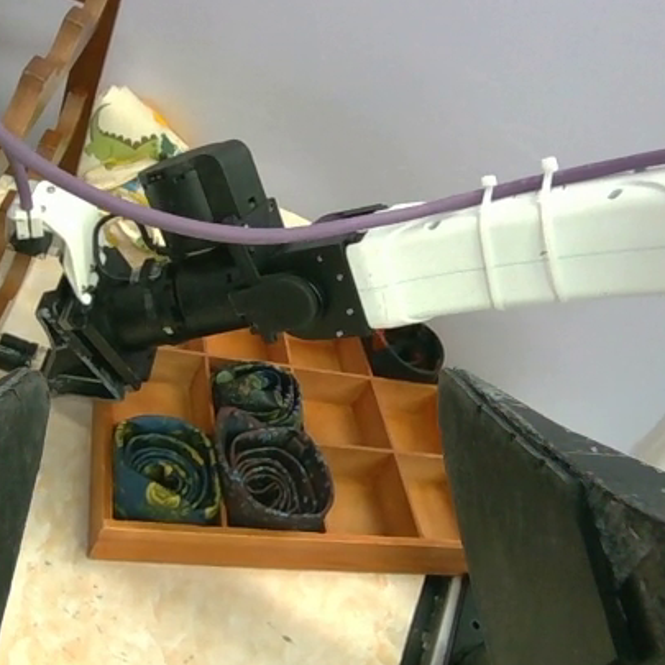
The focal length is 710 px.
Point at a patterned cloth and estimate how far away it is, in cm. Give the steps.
Pixel: (163, 450)
Endpoints: (112, 470), (214, 470)
Span in the image = 214 - 112 = 102 px
True span ≈ 7.8 cm
Distance from the camera = focal length · true span / span in the image = 710 · 7.8 / 102 = 54.3 cm
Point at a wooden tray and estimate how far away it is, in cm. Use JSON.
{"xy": [370, 414], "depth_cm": 66.2}
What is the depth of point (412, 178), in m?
0.702
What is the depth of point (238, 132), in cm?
75.6
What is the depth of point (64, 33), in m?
0.510
